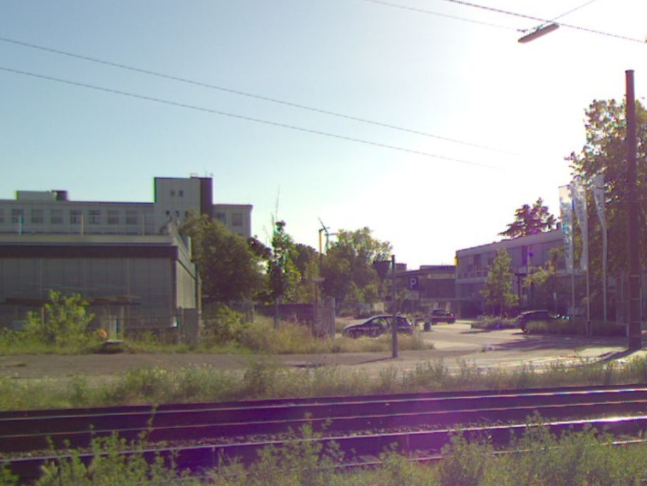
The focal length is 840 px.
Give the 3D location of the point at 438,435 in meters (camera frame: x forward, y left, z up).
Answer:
(9.04, -1.23, -2.02)

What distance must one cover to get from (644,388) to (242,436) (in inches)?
307

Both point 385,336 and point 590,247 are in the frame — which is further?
point 590,247

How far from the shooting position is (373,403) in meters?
12.1

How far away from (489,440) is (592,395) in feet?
16.0

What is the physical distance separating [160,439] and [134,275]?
38.7 meters

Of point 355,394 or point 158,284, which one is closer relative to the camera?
point 355,394

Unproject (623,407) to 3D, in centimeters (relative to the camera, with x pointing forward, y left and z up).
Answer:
(1085, -405, -214)

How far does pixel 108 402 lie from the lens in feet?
38.7

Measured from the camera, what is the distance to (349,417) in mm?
10422

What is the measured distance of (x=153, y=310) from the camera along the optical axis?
38587 millimetres

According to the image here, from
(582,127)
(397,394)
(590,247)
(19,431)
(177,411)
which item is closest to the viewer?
(19,431)

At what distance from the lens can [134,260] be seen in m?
46.8

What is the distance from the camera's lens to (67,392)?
12405 millimetres

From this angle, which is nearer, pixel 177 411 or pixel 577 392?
pixel 177 411

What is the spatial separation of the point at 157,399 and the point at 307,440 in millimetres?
3927

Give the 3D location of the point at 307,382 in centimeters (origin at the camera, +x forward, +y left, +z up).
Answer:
(1306, 22, -204)

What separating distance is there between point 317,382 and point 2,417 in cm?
427

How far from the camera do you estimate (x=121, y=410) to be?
1109cm

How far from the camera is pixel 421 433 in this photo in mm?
9066

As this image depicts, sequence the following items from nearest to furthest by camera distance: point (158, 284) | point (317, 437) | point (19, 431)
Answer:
point (317, 437)
point (19, 431)
point (158, 284)

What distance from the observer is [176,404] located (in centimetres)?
1202

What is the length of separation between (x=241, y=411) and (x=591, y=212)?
53.0m
